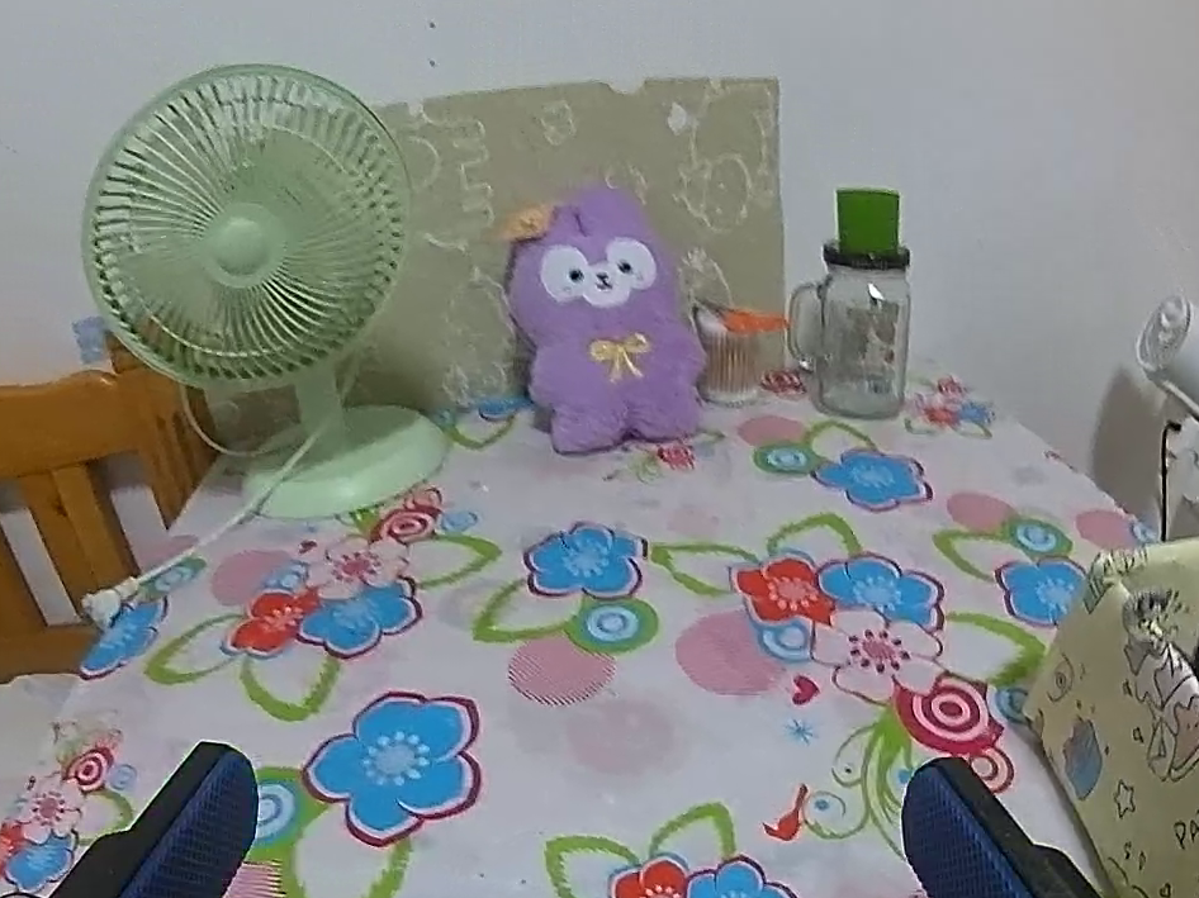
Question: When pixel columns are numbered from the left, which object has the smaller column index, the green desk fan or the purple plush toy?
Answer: the green desk fan

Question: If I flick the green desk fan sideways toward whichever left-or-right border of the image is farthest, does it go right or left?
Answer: right

